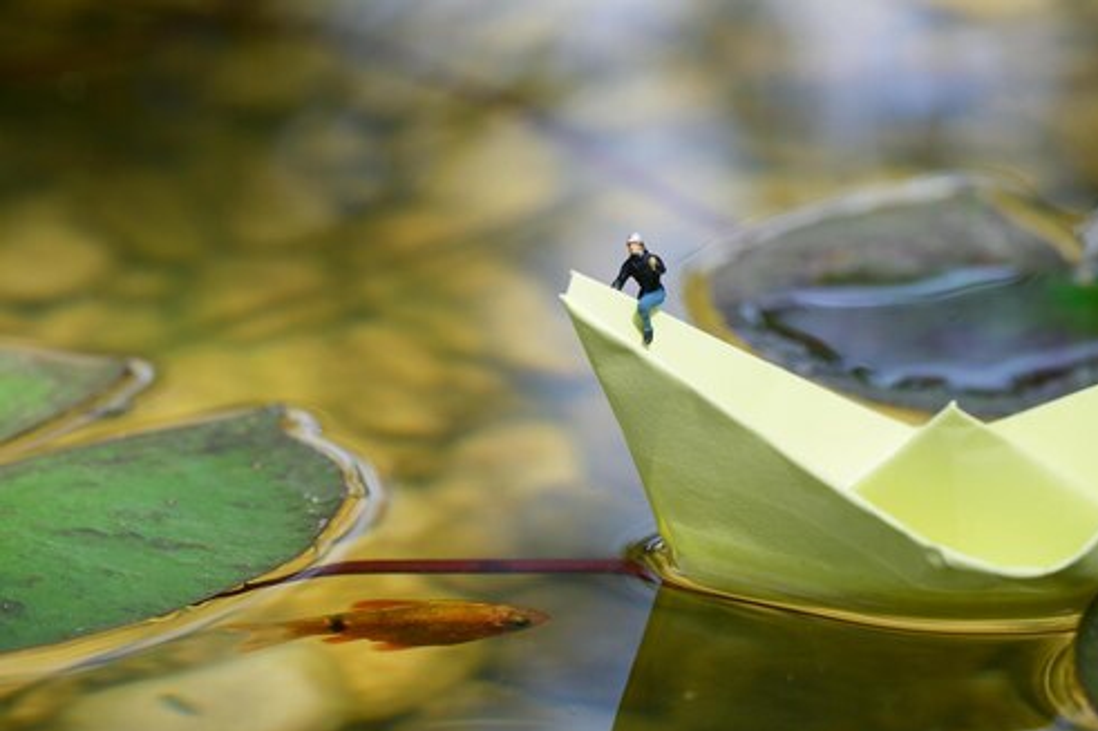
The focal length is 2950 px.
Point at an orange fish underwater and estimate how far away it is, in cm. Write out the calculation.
Position in the image: (401, 624)
Opposite edges: (229, 627), (549, 618)
Size in pixels = √((549 − 229)² + (627 − 618)²) = 320 px
True size ≈ 4.4 cm
Depth = focal length × true size / size in pixels = 2950 × 4.4 / 320 = 40.6 cm
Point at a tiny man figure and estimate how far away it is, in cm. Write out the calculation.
Position in the image: (645, 280)
Opposite edges: (636, 235), (649, 345)
Size in pixels = √((649 − 636)² + (345 − 235)²) = 111 px
True size ≈ 1.4 cm
Depth = focal length × true size / size in pixels = 2950 × 1.4 / 111 = 37.2 cm
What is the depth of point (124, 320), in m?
0.52
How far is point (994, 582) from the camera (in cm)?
37.0
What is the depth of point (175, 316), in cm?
52.3
